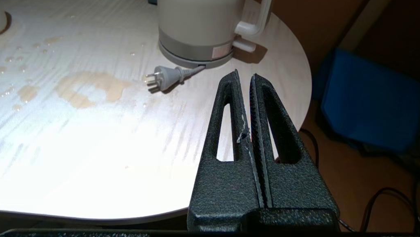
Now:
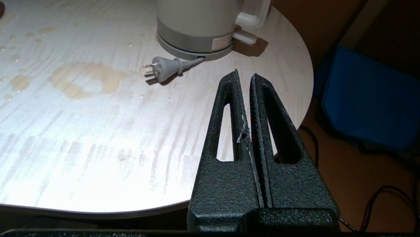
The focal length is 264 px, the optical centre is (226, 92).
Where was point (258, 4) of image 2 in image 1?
[257, 11]
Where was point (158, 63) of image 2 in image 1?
[160, 72]
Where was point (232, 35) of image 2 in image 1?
[232, 44]
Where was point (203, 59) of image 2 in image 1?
[204, 67]
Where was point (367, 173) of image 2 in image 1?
[367, 175]
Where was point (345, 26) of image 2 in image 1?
[344, 30]
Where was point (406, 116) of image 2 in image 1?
[405, 119]
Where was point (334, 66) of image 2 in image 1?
[333, 69]
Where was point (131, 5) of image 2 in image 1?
[133, 14]
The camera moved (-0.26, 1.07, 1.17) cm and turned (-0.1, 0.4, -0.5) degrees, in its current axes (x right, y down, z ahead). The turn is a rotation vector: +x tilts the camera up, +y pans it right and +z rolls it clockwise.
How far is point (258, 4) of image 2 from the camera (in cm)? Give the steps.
Match in image 1: (257, 11)
Lens distortion: small
Corrected for the turn = (257, 11) rotated by (0.1, -0.4, 0.5) degrees = (256, 11)
Parallax in y = 11 - 4 = 7 px, too small to triangulate
Depth by eye ≈ 58.0 cm
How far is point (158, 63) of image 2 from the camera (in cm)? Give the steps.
Match in image 1: (160, 72)
Lens distortion: small
Corrected for the turn = (160, 72) rotated by (0.1, -0.4, 0.5) degrees = (158, 71)
Parallax in y = 71 - 63 = 8 px, too small to triangulate
Depth by eye ≈ 37.8 cm
